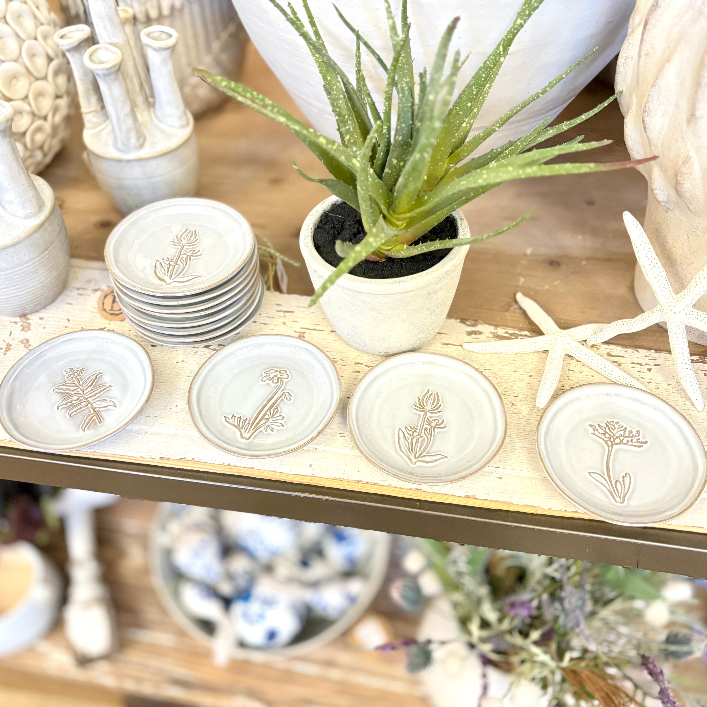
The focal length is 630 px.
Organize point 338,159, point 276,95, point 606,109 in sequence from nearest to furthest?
point 338,159 < point 606,109 < point 276,95

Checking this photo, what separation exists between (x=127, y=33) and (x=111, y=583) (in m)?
0.78

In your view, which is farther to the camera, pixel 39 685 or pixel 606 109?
pixel 39 685

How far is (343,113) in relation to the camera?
0.48m

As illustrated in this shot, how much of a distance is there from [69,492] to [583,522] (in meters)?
0.81

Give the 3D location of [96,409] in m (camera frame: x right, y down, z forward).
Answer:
(-0.22, 0.05, 0.55)

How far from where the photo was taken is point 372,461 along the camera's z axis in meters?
0.50

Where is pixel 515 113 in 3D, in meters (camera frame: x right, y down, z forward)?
(0.12, -0.18, 0.48)

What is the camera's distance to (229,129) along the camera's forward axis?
85 centimetres

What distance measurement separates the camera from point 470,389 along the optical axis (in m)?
0.54

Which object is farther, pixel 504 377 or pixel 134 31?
pixel 134 31

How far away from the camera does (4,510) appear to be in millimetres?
993

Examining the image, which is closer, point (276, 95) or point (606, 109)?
point (606, 109)

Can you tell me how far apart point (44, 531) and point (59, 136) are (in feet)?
2.06

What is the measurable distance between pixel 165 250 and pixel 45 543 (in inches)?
26.7

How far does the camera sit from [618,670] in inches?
27.0

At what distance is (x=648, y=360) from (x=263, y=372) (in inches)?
13.8

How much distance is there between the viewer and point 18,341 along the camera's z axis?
60 centimetres

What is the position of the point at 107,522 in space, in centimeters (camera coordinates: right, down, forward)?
(-40, 28, 104)

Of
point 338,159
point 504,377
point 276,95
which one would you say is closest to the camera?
point 338,159

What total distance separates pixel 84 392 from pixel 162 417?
0.24 feet

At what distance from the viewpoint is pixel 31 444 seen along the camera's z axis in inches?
20.2

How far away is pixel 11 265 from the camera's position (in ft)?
1.86
